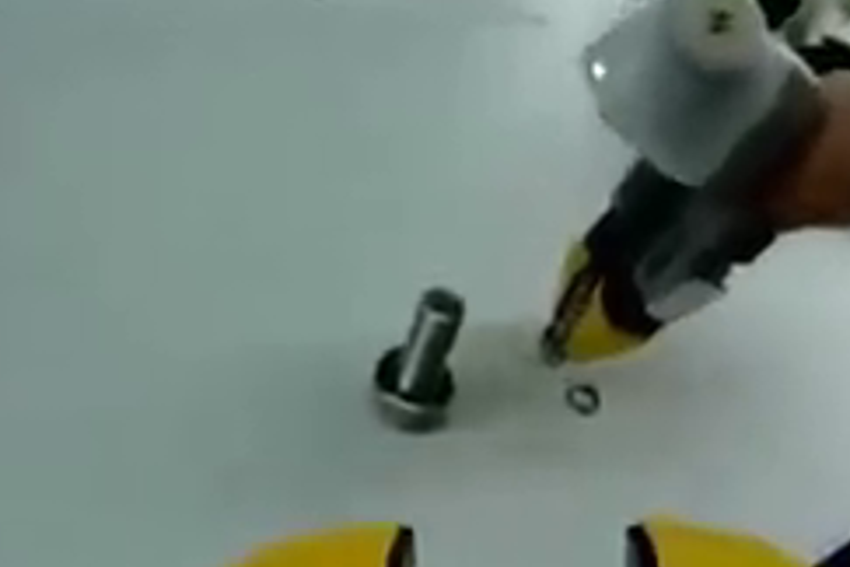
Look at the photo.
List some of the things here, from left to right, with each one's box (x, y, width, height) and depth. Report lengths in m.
small metal nut: [371, 346, 84, 88]; 0.315 m
metal bolt: [374, 287, 91, 143]; 0.312 m

